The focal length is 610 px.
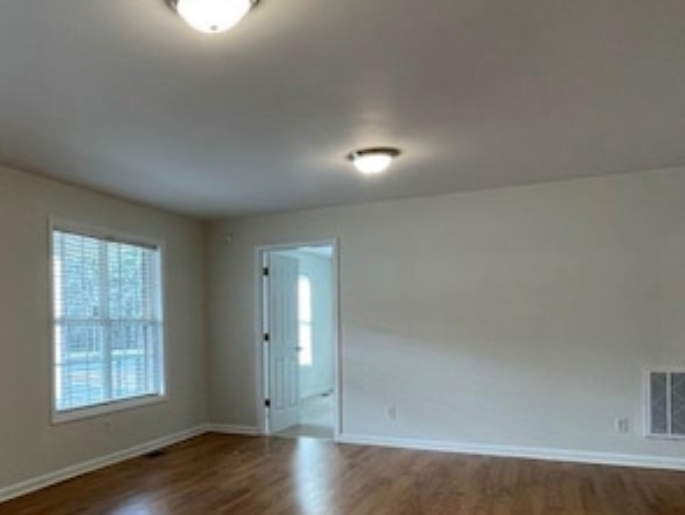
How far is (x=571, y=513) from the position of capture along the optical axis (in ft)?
13.6

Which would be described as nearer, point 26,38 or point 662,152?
point 26,38

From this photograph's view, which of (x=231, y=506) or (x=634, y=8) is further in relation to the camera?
(x=231, y=506)

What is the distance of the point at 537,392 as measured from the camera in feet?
19.2

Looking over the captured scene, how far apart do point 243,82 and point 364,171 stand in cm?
190

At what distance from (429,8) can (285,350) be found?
16.5ft

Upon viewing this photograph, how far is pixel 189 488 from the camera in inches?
170

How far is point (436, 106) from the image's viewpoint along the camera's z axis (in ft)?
12.3

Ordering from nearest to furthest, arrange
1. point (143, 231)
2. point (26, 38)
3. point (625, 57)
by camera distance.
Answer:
point (26, 38) < point (625, 57) < point (143, 231)

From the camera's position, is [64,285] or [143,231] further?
[143,231]

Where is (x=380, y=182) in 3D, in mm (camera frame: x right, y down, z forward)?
(255, -599, 5593)

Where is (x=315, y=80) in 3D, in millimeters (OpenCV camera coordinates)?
(-173, -852, 3215)

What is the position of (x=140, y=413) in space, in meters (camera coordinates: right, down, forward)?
(-1.95, 1.51, 5.52)

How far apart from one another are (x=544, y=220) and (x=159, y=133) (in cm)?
359

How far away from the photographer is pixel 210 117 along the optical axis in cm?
359

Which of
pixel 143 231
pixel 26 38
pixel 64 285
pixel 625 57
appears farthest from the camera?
pixel 143 231

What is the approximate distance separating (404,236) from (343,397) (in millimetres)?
1695

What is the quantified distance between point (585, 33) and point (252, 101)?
4.95 feet

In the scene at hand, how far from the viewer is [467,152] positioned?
4.80 m

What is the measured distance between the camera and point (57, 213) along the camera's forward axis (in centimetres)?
464

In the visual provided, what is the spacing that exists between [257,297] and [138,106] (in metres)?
3.63

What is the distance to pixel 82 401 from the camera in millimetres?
4782

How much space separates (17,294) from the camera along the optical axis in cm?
416
